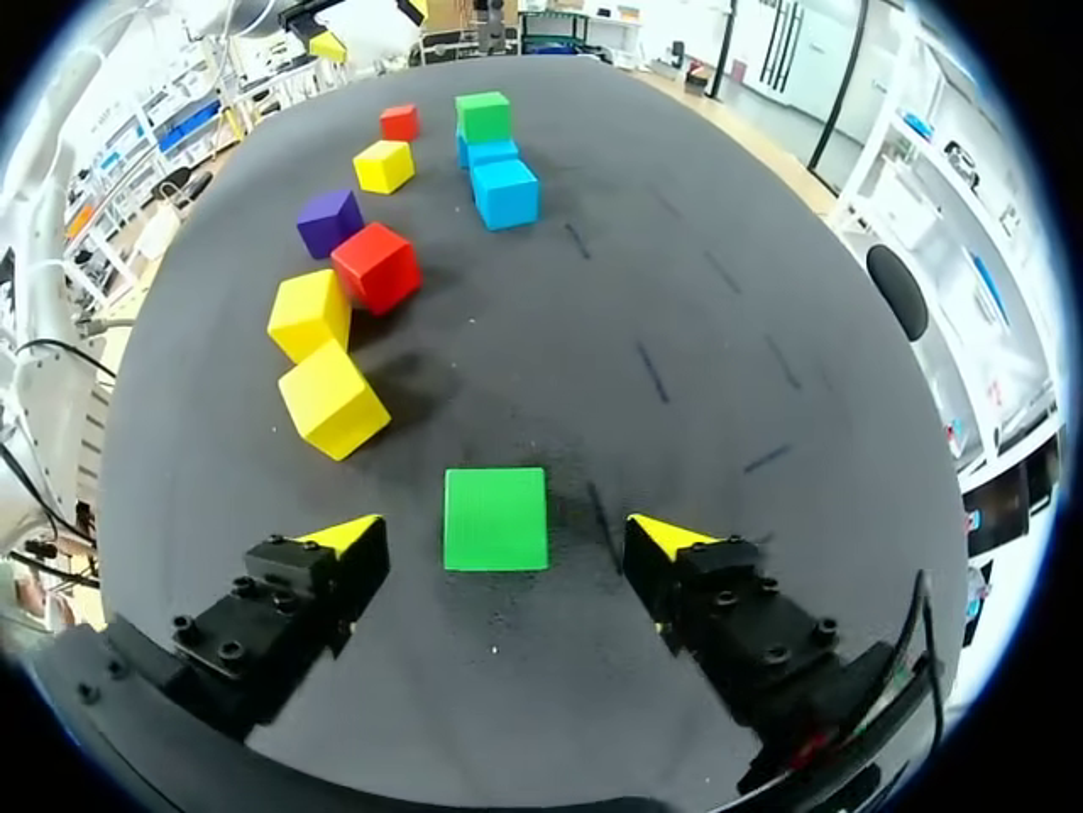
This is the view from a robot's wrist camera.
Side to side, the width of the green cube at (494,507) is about 2.8cm.
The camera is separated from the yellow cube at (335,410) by 11.1cm.
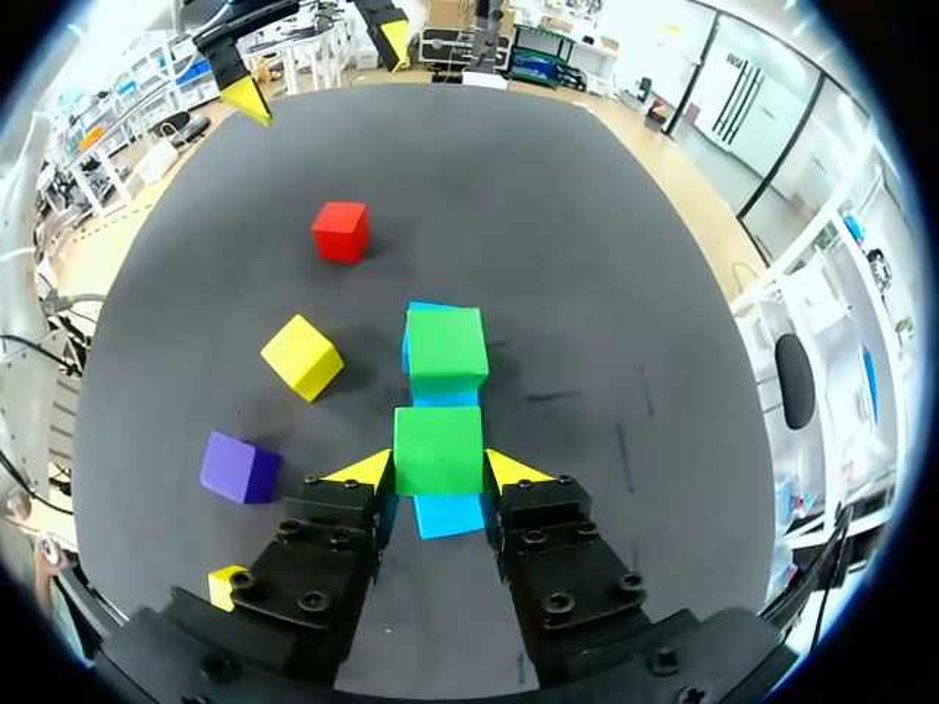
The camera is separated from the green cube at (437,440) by 9.2cm.
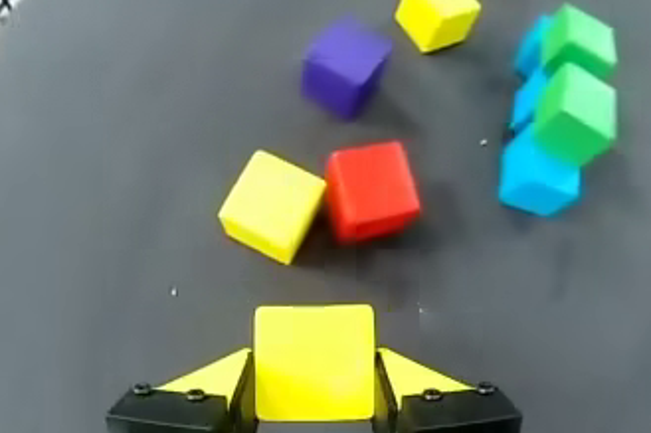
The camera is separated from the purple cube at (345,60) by 17.5cm.
